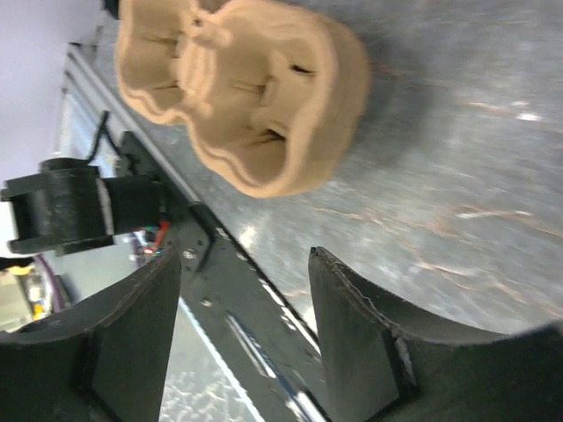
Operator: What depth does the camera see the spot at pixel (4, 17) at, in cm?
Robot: about 47.0cm
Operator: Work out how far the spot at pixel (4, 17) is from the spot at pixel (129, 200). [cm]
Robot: about 33.8cm
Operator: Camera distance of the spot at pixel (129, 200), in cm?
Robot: about 37.8cm
